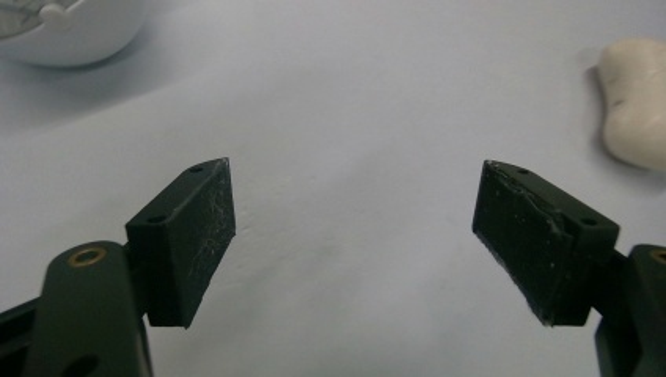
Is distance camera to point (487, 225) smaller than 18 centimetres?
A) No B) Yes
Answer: B
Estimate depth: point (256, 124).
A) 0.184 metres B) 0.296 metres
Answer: A
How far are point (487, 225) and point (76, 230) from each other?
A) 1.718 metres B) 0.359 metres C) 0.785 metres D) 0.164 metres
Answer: D
